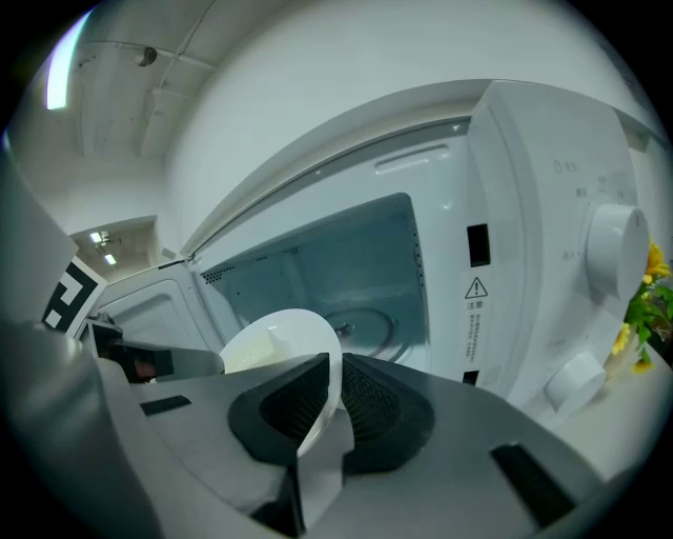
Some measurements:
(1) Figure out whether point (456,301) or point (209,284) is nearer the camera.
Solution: Going with point (456,301).
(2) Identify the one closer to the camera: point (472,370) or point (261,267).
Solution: Point (472,370), I think.
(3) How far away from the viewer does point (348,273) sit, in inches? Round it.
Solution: Approximately 16 inches.
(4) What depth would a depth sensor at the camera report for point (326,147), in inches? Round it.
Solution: The depth is 3 inches.
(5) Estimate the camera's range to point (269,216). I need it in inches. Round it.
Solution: Roughly 4 inches.
